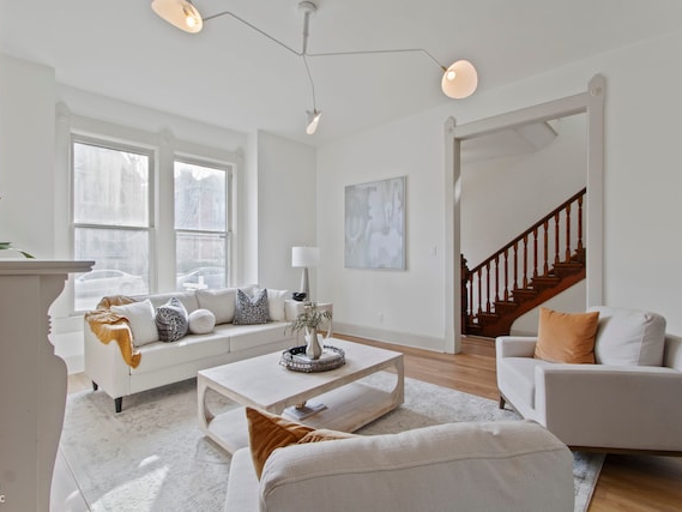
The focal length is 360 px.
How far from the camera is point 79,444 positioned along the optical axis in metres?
2.23

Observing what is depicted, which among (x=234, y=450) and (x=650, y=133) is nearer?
(x=234, y=450)

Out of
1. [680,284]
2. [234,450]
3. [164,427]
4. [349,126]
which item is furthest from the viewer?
[349,126]

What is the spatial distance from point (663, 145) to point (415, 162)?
2.36m

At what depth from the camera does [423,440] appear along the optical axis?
674 mm

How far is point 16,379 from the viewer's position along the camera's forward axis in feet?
2.98

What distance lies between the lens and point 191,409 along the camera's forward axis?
275cm

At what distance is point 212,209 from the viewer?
4844 mm

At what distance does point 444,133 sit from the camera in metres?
4.30

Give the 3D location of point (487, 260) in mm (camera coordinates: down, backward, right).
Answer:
(72, -5529, 2244)

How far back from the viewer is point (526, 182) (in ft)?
19.9

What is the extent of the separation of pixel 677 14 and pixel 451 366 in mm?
3455

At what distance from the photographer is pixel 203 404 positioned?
2334 millimetres

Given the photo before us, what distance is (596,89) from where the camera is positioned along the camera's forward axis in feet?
10.8

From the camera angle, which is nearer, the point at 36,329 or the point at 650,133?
the point at 36,329

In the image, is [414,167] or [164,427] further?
[414,167]

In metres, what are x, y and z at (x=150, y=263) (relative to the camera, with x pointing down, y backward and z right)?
(0.08, -4.21, -2.28)

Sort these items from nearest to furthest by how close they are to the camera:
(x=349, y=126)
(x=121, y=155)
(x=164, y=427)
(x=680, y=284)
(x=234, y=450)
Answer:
(x=234, y=450)
(x=164, y=427)
(x=680, y=284)
(x=121, y=155)
(x=349, y=126)

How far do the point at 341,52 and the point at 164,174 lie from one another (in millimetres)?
2559

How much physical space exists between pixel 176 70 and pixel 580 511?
170 inches

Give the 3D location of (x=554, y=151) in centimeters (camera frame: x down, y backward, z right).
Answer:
(-168, -581, 343)

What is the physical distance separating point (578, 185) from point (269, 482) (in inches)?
252

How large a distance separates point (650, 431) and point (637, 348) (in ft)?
1.44
